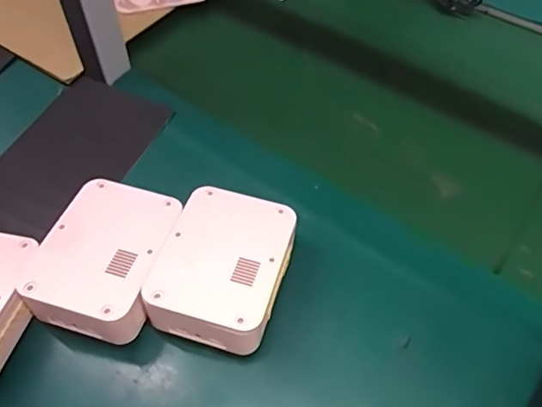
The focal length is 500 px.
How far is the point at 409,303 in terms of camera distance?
1.450 feet

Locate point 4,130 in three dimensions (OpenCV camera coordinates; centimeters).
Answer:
(-32.5, -8.9, 60.9)

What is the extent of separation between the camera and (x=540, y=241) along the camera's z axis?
0.49 m

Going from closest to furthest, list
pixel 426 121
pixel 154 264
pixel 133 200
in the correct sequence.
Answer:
pixel 154 264
pixel 133 200
pixel 426 121

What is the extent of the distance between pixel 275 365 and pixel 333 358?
49 mm

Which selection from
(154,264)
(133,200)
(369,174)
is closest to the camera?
(154,264)

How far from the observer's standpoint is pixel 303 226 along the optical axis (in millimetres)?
475

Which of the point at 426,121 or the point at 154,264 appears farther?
the point at 426,121

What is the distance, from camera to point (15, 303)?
0.40 meters

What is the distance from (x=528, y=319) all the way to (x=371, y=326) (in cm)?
13.9

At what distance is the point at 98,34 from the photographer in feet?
1.78

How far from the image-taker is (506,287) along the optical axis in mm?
456

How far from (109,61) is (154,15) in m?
0.13

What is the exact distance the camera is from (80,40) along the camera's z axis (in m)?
0.55

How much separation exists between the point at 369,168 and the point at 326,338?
0.20m

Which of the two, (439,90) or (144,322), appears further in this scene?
(439,90)

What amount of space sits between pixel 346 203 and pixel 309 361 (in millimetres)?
166

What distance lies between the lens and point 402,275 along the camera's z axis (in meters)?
0.46

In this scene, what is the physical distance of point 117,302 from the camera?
388 mm

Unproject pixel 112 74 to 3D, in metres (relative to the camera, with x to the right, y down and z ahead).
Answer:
(-0.186, -0.151, 0.584)

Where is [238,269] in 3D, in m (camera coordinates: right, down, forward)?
(-0.026, 0.053, 0.401)

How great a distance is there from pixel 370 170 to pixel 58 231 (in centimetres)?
31.8
